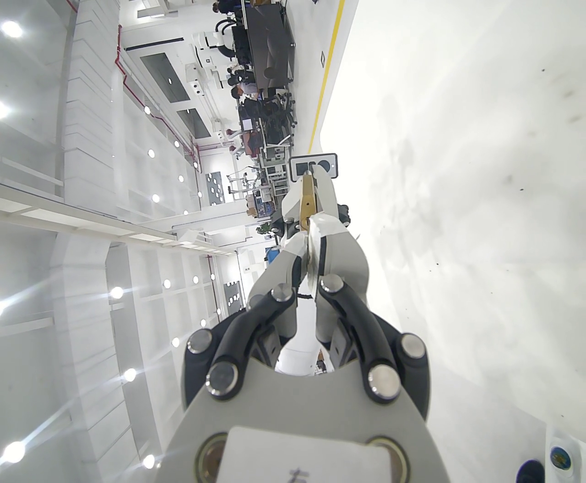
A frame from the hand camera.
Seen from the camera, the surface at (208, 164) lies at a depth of 694.9 cm.
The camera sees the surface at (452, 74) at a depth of 20.7 cm.
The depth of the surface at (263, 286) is 10.3 cm.
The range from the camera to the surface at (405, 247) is 36.4 cm.
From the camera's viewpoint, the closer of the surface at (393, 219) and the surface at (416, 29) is the surface at (416, 29).
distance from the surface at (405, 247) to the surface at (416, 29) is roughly 29.3 cm
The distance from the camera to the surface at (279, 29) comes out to 315.1 cm.
